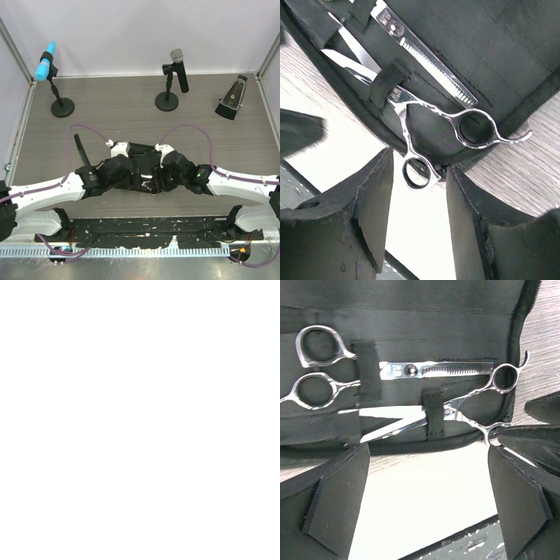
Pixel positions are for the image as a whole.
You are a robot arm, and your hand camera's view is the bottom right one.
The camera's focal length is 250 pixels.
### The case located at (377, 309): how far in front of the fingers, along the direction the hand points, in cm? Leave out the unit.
9.3

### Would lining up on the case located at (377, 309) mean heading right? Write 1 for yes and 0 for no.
0

